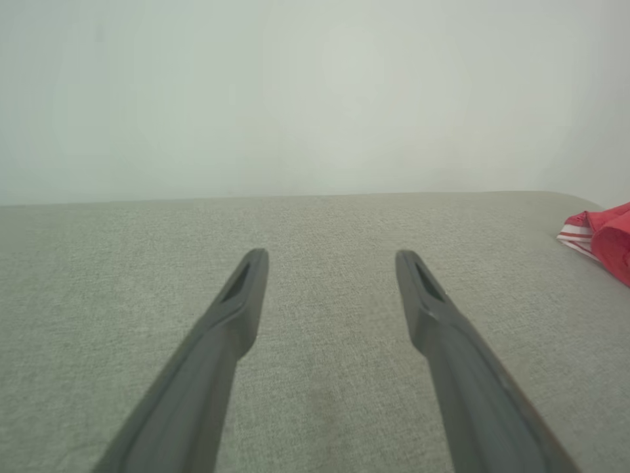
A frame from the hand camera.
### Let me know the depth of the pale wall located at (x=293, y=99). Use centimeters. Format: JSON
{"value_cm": 48.7}

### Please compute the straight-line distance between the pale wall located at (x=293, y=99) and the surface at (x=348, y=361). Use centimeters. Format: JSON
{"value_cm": 42.3}

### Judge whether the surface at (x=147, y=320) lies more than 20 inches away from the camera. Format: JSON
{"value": false}

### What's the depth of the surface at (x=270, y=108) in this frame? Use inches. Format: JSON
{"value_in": 18.9}

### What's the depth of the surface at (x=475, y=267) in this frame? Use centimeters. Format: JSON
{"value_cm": 26.6}

